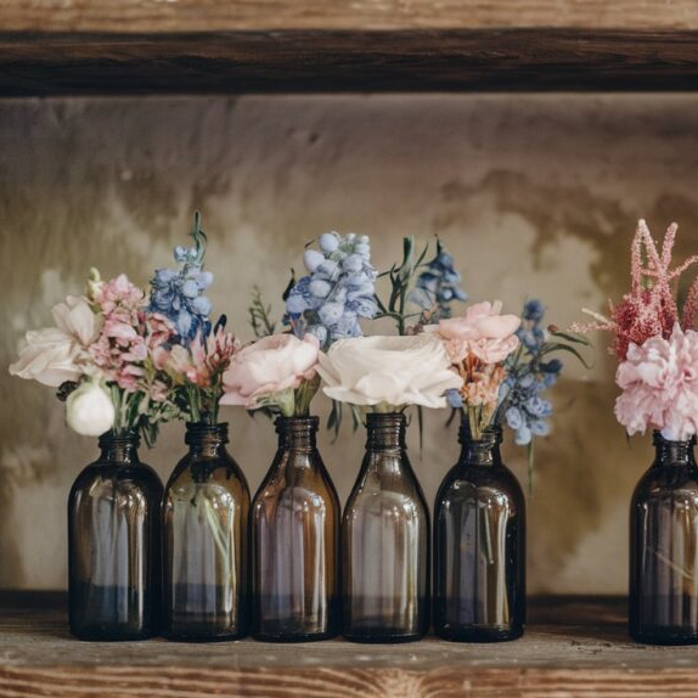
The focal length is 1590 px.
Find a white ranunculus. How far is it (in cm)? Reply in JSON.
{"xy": [388, 371], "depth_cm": 96.4}
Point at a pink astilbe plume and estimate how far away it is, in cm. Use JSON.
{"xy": [651, 293], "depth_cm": 100.5}
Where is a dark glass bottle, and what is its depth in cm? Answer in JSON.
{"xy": [386, 542], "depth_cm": 102.2}
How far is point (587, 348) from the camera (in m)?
1.185
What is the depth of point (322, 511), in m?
1.031
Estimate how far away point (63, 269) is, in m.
1.202
